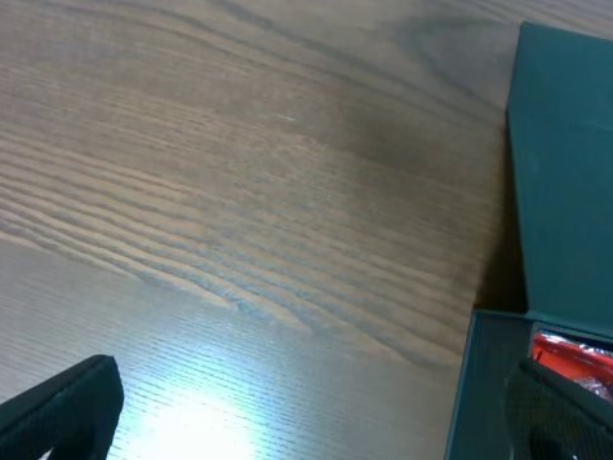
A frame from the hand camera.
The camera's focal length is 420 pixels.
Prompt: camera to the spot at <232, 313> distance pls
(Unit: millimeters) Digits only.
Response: 316

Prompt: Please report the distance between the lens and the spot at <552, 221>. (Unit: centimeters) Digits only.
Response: 26.2

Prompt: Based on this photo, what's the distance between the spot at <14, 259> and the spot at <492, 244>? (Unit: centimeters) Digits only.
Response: 36.9

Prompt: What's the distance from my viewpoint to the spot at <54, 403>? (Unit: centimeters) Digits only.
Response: 7.3

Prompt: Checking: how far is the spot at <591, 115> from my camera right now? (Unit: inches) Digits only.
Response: 13.3

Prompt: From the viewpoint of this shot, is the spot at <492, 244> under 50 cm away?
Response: Yes

